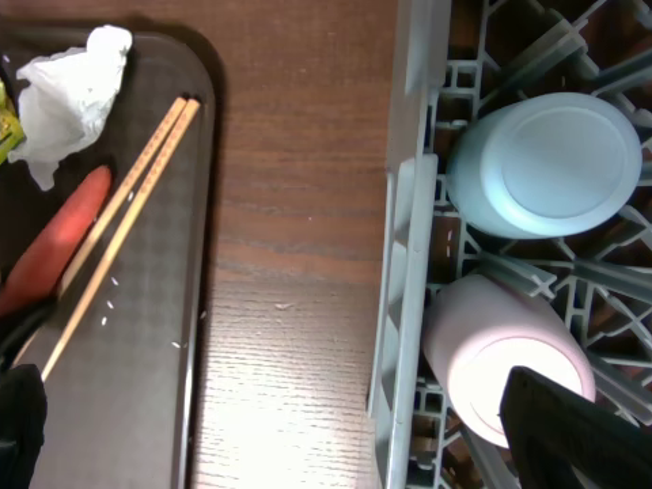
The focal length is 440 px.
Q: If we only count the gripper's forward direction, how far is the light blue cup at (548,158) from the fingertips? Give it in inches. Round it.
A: 4 inches
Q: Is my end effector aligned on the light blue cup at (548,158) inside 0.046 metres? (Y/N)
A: N
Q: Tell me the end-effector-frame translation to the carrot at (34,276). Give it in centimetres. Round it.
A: 17 centimetres to the left; 7 centimetres down; 19 centimetres forward
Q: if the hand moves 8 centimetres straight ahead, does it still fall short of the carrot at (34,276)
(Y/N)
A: Y
